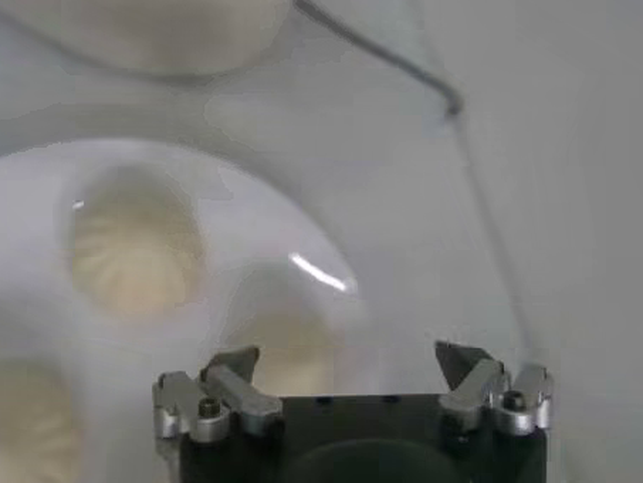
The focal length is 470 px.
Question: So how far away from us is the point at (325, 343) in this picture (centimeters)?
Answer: About 35.5 cm.

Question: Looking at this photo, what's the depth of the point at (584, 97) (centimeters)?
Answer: I'd estimate 41.2 cm.

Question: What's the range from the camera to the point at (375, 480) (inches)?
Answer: The camera is 4.8 in from the point at (375, 480).

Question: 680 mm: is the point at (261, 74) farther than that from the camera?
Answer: no

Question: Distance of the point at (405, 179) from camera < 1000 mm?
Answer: yes

